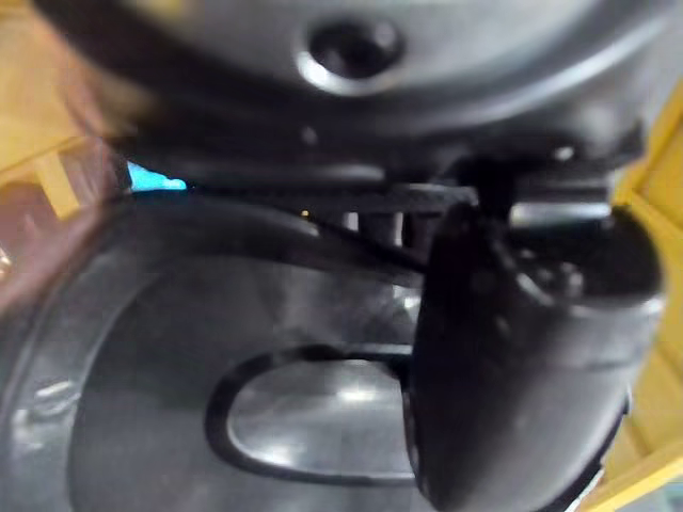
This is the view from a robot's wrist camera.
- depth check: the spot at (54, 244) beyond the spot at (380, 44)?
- Yes
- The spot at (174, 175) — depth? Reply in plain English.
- The spot at (174, 175) lies at roughly 6.3 cm from the camera.
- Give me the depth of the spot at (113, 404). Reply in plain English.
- The distance from the camera to the spot at (113, 404) is 8.4 cm.
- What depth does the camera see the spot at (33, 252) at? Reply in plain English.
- The z-distance from the camera to the spot at (33, 252) is 7.7 cm.
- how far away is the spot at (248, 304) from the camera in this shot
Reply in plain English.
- The distance between the camera and the spot at (248, 304) comes out to 8.4 cm.
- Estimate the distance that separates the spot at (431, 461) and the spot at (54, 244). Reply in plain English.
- The spot at (431, 461) and the spot at (54, 244) sit about 9.5 cm from each other.
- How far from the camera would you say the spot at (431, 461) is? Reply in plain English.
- By my estimate, the spot at (431, 461) is 6.7 cm from the camera.
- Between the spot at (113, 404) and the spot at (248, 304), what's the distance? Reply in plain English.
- The estimated distance from the spot at (248, 304) to the spot at (113, 404) is 4.5 cm.
